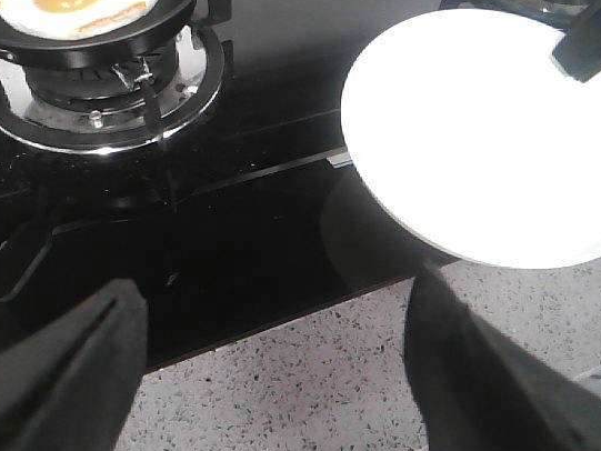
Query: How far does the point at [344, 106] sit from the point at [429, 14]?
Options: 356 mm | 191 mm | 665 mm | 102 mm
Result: 102 mm
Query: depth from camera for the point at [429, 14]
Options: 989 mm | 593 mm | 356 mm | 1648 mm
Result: 356 mm
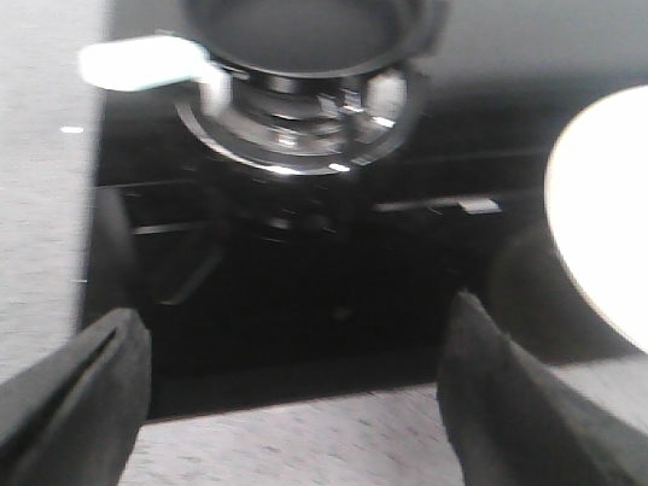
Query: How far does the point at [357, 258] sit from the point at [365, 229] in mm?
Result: 23 mm
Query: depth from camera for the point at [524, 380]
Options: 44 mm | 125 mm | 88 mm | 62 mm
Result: 88 mm
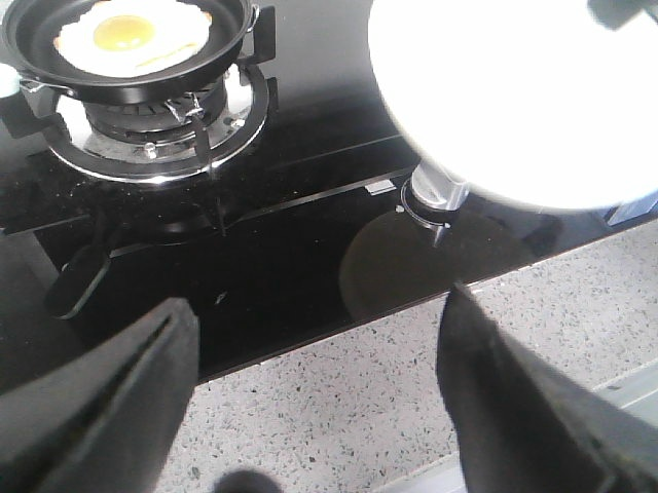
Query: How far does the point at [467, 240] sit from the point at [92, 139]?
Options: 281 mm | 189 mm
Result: 281 mm
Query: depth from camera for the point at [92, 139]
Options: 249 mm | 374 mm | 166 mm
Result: 374 mm
